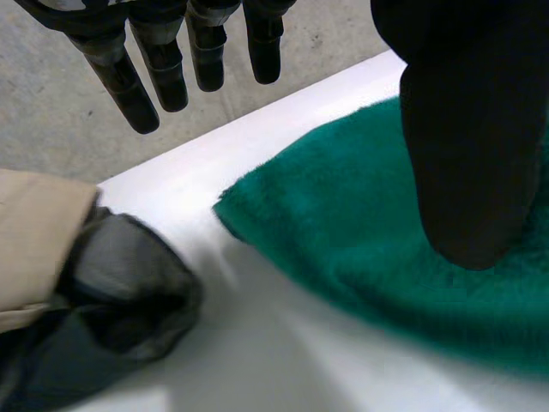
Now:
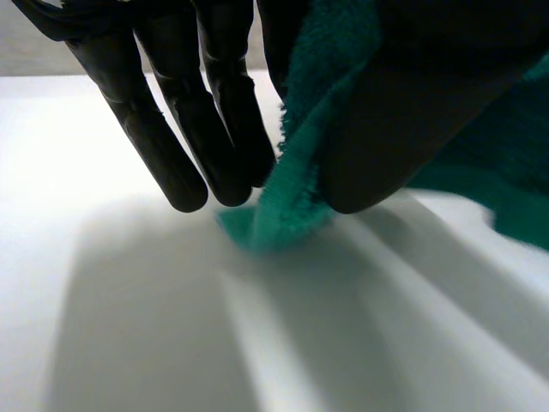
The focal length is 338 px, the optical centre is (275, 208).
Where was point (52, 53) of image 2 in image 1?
[131, 145]
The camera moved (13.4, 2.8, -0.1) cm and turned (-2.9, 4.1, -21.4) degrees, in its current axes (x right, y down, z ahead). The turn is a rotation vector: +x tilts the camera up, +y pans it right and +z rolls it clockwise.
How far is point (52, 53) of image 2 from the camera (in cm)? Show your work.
Match in image 1: (131, 145)
Lens distortion: small
Corrected for the turn = (131, 145) rotated by (2.9, -4.1, 21.4) degrees = (138, 70)
Parallax in x = 138 - 52 = 86 px
Pixels from centre = 138 - 275 = -137 px
Depth = (focal length * move right - pixels from centre * move ahead) / parallax = (338 * 13.4 - (-137) * (-0.1)) / 86 = (4529.2 - 13.7) / 86 = 4515.5 / 86 = 52.5 cm
